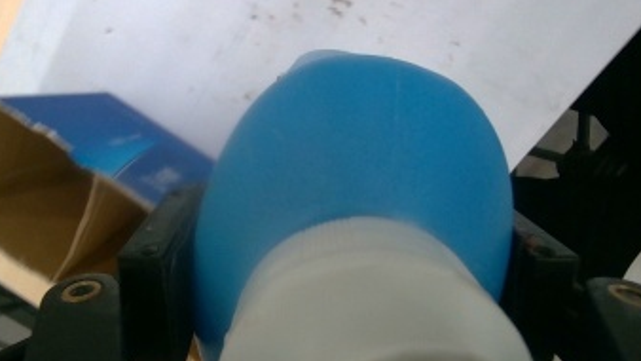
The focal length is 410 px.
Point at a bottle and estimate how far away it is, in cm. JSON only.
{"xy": [342, 323], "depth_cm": 4.9}
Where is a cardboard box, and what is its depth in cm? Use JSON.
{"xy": [63, 206], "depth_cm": 38.8}
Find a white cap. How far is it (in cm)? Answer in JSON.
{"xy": [370, 329], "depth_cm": 4.8}
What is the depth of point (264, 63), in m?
0.406
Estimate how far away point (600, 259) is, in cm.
49.2
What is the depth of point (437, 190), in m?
0.074
